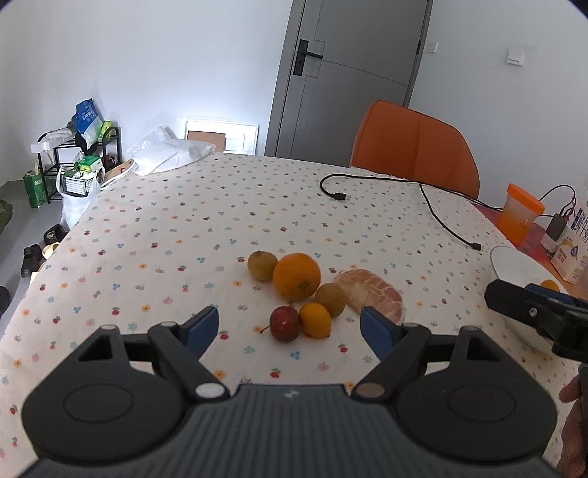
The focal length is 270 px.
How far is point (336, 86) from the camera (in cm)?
147.9
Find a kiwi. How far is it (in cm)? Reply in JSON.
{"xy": [262, 263], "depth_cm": 23.2}
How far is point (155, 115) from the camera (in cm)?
144.8
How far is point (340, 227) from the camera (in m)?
0.343
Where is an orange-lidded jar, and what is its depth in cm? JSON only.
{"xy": [521, 210], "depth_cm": 41.5}
